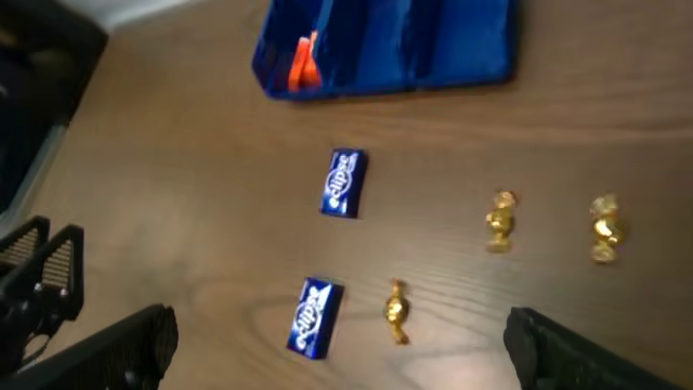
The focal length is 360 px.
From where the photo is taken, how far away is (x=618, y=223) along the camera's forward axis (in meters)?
0.28

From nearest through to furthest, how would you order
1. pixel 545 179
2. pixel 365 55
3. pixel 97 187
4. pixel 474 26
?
1. pixel 545 179
2. pixel 474 26
3. pixel 365 55
4. pixel 97 187

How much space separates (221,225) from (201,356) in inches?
6.59

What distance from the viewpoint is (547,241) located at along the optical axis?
11.87 inches

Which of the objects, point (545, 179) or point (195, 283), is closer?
point (545, 179)

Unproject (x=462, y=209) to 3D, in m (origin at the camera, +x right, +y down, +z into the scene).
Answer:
(0.114, 0.011, 0.343)

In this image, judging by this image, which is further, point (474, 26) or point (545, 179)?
point (474, 26)

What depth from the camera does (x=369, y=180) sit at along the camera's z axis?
1.314 feet

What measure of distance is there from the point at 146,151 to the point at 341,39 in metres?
0.43

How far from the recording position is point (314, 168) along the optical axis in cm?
44.4

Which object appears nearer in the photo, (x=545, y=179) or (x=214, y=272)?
(x=545, y=179)

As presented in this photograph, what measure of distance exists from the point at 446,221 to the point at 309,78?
0.26m

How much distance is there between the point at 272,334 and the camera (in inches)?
15.81

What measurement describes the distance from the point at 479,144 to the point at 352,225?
0.16m

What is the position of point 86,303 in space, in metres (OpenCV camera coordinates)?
(-0.427, 0.174, 0.581)

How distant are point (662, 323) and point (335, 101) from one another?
0.38 meters

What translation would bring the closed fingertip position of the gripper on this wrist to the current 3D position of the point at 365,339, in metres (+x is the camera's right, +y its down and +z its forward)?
(0.020, 0.109, 0.250)

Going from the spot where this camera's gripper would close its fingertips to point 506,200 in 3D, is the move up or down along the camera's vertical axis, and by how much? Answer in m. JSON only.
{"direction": "up", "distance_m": 0.028}

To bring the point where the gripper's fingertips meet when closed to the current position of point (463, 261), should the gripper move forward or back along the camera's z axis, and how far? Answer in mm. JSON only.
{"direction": "forward", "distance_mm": 229}

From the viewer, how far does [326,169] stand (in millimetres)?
435

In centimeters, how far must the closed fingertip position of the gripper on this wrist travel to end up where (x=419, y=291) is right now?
25.7

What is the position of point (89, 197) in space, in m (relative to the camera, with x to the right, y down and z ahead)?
(-0.495, -0.001, 0.683)

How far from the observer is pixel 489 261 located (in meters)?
0.32

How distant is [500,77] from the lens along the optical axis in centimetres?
33.9

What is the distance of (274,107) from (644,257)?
44.7 centimetres

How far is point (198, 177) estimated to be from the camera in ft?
1.79

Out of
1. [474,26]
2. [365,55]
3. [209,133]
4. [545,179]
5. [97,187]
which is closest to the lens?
[545,179]
